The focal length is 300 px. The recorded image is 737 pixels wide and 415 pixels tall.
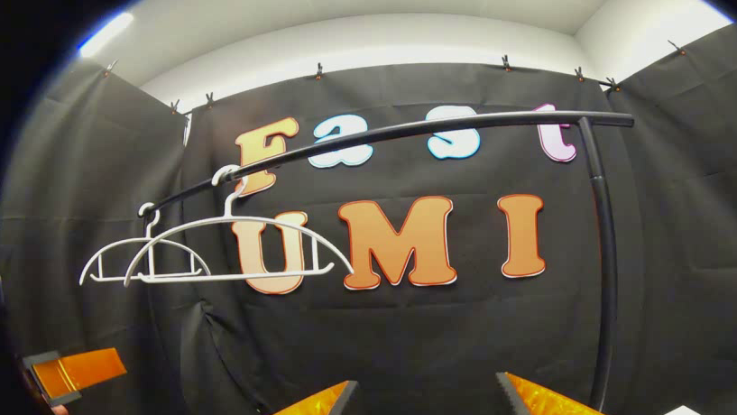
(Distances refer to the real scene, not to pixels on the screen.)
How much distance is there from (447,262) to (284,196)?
64.5 cm

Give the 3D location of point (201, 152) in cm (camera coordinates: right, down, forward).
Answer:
(-81.3, -33.9, 121.7)

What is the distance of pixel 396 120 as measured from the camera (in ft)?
3.42

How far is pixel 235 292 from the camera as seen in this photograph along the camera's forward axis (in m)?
1.09

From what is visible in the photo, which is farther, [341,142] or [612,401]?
[612,401]

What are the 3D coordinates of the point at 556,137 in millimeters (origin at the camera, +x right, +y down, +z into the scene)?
(687, -341, 910)

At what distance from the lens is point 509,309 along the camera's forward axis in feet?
2.60

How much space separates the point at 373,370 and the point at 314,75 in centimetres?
137.3

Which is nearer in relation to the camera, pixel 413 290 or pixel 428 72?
pixel 413 290

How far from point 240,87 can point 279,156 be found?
1.36 m

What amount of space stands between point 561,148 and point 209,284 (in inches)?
61.77

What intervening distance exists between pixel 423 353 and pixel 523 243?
0.53 metres

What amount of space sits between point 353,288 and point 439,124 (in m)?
0.74

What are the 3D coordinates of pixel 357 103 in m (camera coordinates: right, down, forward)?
(-0.057, -0.477, 1.098)

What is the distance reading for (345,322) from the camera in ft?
2.93

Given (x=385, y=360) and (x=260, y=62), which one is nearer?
(x=385, y=360)

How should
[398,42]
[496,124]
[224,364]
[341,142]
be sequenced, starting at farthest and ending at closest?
[398,42]
[224,364]
[341,142]
[496,124]

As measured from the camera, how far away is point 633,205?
79.1 centimetres

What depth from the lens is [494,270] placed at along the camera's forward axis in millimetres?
839

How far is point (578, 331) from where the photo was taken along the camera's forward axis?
719 mm

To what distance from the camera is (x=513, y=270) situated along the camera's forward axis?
826 millimetres

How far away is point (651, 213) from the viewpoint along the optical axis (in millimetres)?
740

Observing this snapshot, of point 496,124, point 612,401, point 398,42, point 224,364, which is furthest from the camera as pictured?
point 398,42
